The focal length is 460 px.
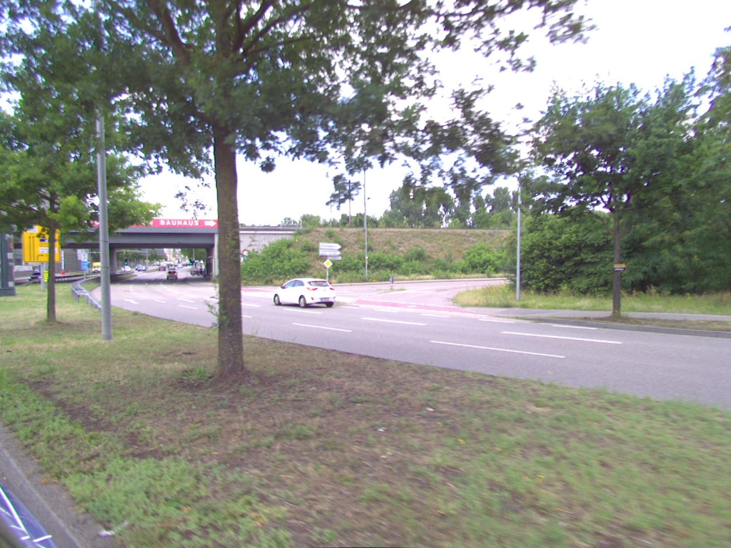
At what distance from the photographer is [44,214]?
46.0 feet

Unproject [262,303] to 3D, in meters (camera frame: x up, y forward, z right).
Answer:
(-1.89, 29.74, -6.68)

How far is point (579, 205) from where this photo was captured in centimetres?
1625

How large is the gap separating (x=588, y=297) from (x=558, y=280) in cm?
191

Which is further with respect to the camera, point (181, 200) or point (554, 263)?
point (554, 263)

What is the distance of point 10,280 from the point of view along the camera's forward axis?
29.3m

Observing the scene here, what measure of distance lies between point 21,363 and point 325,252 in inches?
1837

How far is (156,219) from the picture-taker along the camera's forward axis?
44.1 feet

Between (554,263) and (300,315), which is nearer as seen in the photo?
(300,315)

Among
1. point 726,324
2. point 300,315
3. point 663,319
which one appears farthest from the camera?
point 300,315

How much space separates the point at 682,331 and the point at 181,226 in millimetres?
53884

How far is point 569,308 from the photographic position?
69.9ft

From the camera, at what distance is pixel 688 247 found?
21.5m

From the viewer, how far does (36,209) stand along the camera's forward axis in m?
13.8

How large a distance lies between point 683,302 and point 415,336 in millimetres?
15542

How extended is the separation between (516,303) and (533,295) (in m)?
3.83

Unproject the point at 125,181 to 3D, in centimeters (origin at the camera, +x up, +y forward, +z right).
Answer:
(273, 1381, -725)

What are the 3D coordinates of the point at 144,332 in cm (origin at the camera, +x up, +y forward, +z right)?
(-156, 1245, -601)

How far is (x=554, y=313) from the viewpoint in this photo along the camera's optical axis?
20.5 meters

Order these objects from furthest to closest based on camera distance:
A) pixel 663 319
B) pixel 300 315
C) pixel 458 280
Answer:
pixel 458 280 > pixel 300 315 > pixel 663 319

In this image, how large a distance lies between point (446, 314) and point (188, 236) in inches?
1794

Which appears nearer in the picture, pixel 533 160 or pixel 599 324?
pixel 533 160

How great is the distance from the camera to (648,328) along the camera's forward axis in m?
14.3
